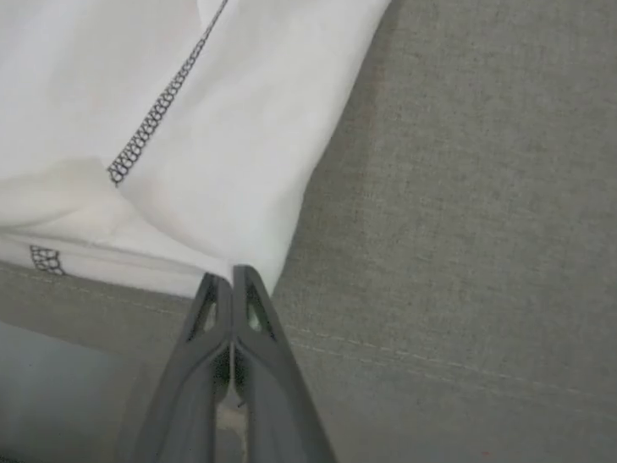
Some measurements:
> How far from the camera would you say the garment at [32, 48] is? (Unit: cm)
Looks like 15.7 cm.
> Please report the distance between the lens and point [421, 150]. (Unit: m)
The depth is 0.171 m.
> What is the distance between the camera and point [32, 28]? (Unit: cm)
It's about 15.9 cm away.
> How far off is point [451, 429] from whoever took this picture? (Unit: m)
Point [451, 429] sits about 0.158 m away.
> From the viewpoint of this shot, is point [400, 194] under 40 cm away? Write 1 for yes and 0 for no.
1
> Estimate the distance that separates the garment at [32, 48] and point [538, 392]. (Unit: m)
Around 0.238 m.
